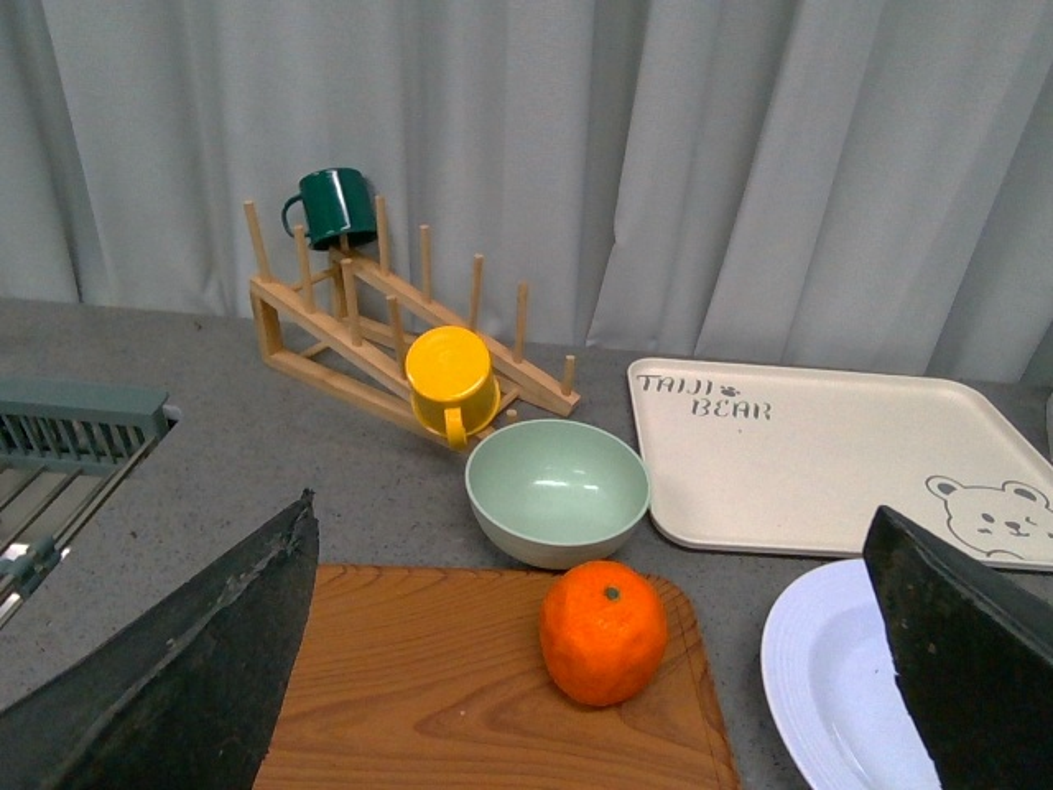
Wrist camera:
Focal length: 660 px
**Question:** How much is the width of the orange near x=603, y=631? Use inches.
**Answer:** 2.9 in

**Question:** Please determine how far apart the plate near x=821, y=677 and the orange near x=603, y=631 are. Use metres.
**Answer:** 0.154 m

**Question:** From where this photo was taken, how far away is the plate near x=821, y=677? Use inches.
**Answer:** 15.7 in

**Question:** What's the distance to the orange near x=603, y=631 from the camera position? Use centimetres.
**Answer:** 35.1 cm

